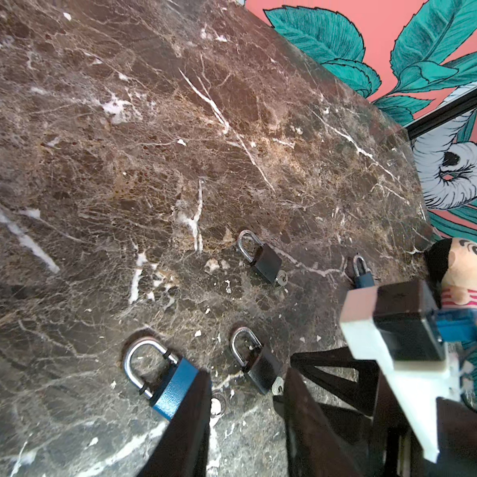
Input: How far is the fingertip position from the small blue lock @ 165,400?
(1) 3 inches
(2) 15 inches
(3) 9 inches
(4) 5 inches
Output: (4)
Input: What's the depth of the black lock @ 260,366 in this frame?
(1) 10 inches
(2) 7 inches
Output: (1)
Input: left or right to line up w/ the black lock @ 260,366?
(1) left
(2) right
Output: (2)
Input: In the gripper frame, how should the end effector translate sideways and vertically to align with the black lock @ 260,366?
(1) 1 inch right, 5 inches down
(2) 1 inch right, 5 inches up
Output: (1)
